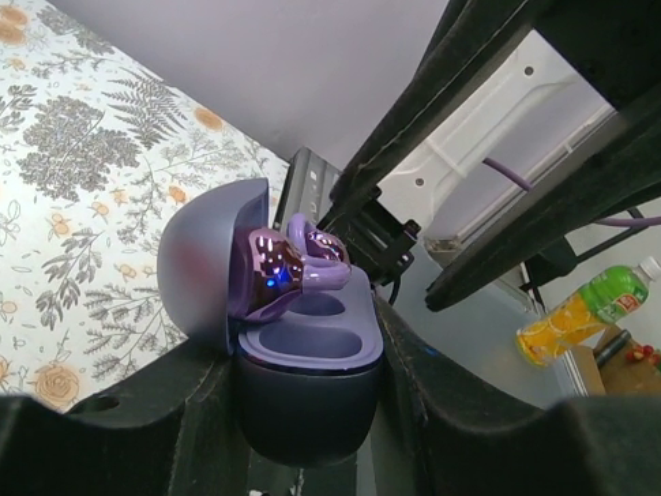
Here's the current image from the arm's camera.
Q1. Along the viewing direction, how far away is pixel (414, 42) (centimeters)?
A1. Maybe 67.7 cm.

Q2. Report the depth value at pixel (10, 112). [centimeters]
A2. 47.1 cm.

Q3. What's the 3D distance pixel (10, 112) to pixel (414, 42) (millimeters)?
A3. 469 mm or so.

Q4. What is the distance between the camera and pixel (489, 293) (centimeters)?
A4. 87.3 cm or so.

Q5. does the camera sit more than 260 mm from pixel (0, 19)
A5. yes

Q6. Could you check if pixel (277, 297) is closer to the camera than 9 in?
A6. yes

